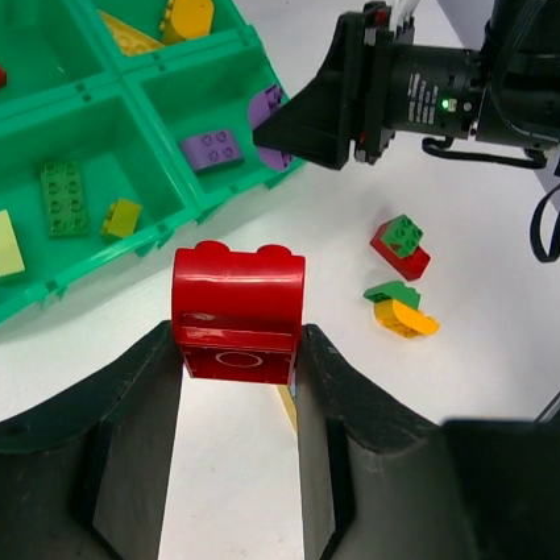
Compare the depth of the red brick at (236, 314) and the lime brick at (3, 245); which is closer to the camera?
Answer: the red brick
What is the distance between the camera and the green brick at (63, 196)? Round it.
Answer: 17in
